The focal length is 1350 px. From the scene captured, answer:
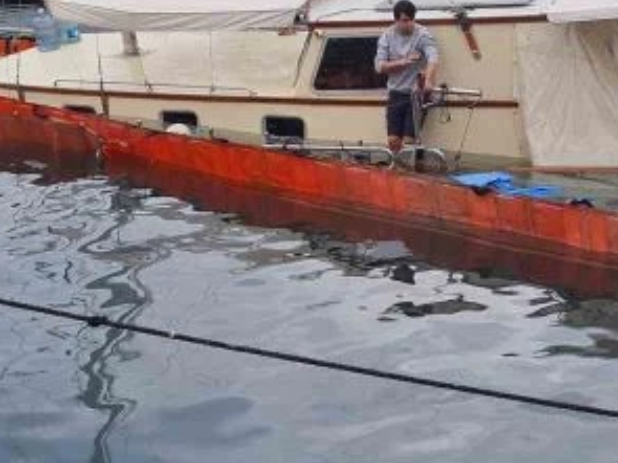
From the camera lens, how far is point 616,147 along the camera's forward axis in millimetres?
13307

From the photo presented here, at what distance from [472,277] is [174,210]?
11.8 feet

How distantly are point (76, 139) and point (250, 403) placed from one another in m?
7.21

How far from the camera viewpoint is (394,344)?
32.8ft

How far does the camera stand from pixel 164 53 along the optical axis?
1632 centimetres

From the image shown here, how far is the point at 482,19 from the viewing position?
534 inches

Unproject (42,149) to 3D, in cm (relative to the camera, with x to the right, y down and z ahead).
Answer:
(-306, -95, 1581)

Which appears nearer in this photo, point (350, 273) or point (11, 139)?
point (350, 273)

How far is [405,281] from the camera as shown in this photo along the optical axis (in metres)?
11.4

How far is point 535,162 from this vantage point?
1349 cm

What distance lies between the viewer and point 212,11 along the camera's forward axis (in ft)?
47.0

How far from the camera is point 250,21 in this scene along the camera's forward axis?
14.2 m

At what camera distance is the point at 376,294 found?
36.6 feet

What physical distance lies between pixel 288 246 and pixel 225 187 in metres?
1.86

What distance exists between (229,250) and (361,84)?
3029 millimetres

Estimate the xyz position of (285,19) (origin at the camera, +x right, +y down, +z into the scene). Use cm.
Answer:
(-24, -224, 1418)

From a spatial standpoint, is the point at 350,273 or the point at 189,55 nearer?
the point at 350,273

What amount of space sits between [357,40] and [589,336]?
545cm

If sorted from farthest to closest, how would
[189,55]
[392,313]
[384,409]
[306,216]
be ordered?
[189,55] → [306,216] → [392,313] → [384,409]

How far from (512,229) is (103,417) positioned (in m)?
4.51

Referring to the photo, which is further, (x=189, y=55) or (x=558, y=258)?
(x=189, y=55)

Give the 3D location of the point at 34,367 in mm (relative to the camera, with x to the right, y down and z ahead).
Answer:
(-1905, 943, 9643)

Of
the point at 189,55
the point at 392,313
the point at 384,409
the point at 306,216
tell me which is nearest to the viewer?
the point at 384,409
